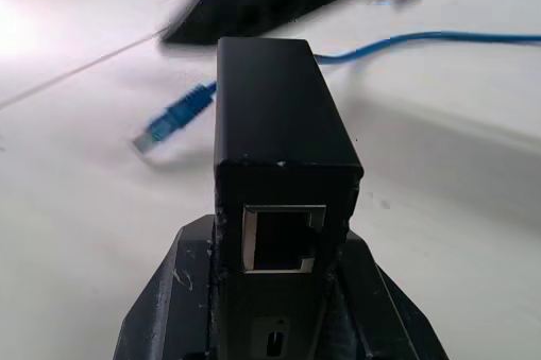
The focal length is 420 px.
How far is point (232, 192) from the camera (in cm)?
6.5
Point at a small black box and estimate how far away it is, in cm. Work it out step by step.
Position in the image: (289, 171)
Opposite edges: (216, 209), (353, 209)
Size in the image = 353 - 216 = 137 px
Actual size ≈ 2.2 cm
Depth = focal length * actual size / size in the image = 420 * 2.2 / 137 = 6.7 cm
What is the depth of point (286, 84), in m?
0.082
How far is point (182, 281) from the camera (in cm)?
7.0
